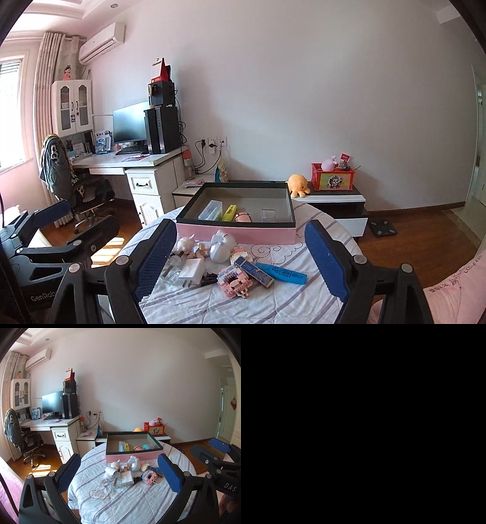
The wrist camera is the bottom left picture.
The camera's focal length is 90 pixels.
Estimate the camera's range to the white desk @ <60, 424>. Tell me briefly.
About 104.1 cm.
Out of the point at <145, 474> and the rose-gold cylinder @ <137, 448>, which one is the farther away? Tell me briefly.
That's the rose-gold cylinder @ <137, 448>.
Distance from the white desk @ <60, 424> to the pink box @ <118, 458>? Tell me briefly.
That's roughly 100.2 cm.
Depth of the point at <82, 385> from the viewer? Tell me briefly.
About 140.8 cm.
